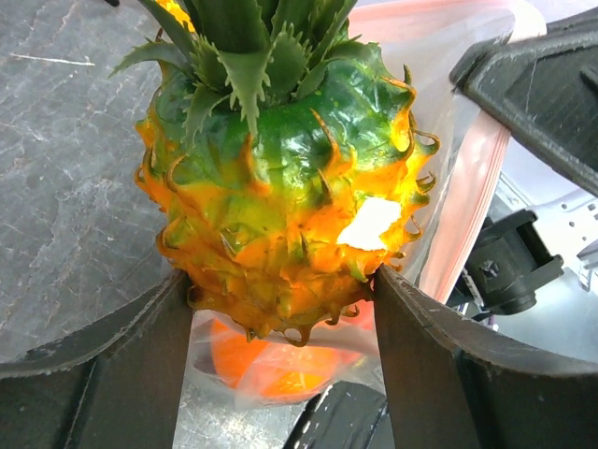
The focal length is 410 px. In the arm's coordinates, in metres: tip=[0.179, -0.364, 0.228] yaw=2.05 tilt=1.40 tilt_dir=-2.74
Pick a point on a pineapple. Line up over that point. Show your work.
Pineapple: pixel (287, 156)
Spot straight below the gripper: (284, 276)
Error right in the picture ≈ -0.027 m
Error up in the picture ≈ 0.005 m
Picture right, in the arm's axes = (cos(yaw), sin(yaw)) = (cos(2.05), sin(2.05)) = (-0.461, 0.887)
Picture up, in the arm's axes = (-sin(yaw), cos(yaw)) = (-0.887, -0.461)
Move = error right * picture right + error up * picture up = -0.027 * (-0.461, 0.887) + 0.005 * (-0.887, -0.461) = (0.008, -0.026) m
Goal = tip + move = (0.179, -0.364) + (0.008, -0.026) = (0.187, -0.390) m
Distance to move = sqrt(0.008^2 + (-0.026)^2) = 0.027 m
Lined up to begin with (within 0.02 m)? 0.027 >= 0.02, so no
